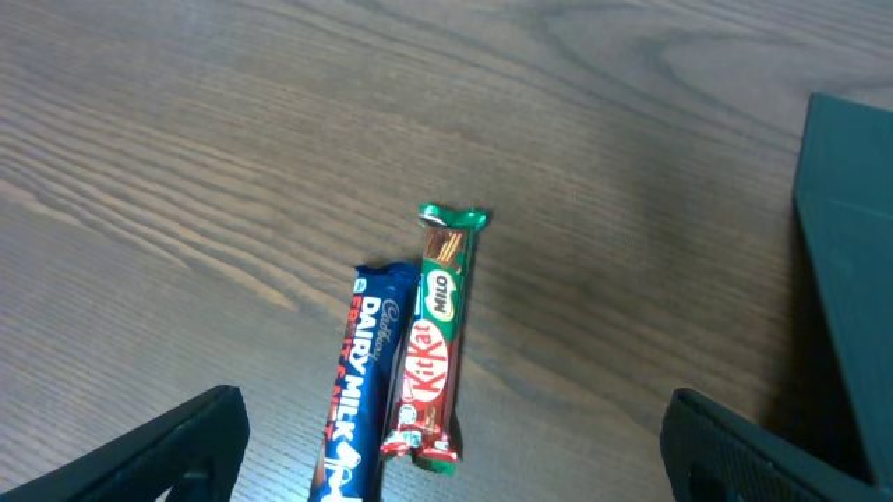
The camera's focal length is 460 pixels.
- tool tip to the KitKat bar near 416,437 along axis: 9.2 cm
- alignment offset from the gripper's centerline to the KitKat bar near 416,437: 1.6 cm left; 11.2 cm down
